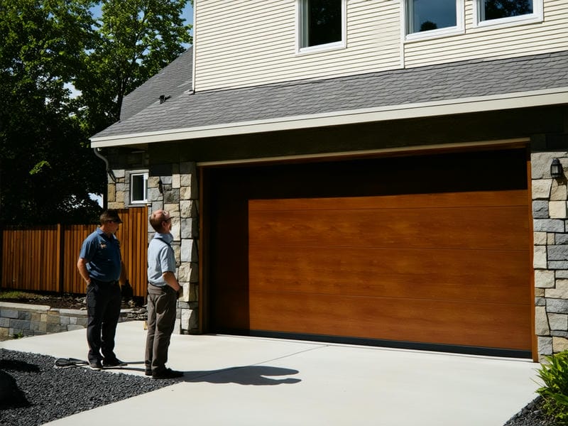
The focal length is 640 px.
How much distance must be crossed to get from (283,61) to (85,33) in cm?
1969

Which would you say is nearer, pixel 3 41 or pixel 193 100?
pixel 193 100

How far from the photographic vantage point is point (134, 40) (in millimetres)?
28812

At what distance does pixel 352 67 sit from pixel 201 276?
3.80m

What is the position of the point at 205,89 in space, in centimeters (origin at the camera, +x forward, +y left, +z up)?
(1064, 130, 206)

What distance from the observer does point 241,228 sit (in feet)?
31.3

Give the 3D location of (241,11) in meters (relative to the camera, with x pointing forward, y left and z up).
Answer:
(10.42, 0.69, 3.27)

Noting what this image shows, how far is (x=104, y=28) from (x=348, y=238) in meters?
23.1

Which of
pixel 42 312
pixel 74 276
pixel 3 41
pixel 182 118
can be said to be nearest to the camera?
pixel 182 118

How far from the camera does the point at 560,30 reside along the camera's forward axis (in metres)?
7.89

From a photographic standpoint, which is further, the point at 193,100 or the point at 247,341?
the point at 193,100

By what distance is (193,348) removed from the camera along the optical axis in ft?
27.3

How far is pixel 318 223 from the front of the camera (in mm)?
8938

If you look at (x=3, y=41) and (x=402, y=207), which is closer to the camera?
(x=402, y=207)

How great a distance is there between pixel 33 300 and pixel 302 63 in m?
7.65

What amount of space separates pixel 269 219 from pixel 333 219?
1026mm

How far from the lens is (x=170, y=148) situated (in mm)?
9789

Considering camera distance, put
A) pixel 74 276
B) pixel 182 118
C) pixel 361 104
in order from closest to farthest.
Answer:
pixel 361 104 < pixel 182 118 < pixel 74 276

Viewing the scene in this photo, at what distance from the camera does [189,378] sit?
21.5 ft

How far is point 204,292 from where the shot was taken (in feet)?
31.6

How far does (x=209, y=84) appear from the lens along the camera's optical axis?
1061cm

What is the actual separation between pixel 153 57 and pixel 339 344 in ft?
74.8

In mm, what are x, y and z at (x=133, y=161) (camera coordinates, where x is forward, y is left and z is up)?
(17641, 4153, 1417)
